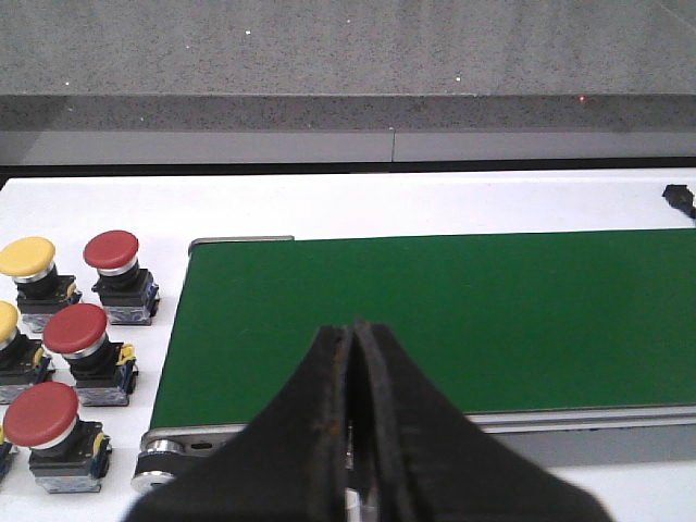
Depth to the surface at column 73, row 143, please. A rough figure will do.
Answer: Roughly 56 cm from the viewpoint.
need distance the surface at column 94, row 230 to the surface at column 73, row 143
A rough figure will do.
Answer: About 11 cm.
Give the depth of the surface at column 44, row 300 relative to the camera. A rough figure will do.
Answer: Roughly 40 cm from the viewpoint.
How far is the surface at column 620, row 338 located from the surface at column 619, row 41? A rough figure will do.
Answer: It's about 43 cm.
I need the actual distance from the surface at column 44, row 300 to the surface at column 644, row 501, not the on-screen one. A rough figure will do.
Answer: Looks like 43 cm.
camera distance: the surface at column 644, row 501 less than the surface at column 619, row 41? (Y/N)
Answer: Y
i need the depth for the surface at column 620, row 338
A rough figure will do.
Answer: Depth: 34 cm.
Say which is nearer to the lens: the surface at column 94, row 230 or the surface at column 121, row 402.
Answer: The surface at column 121, row 402, by the look of it.
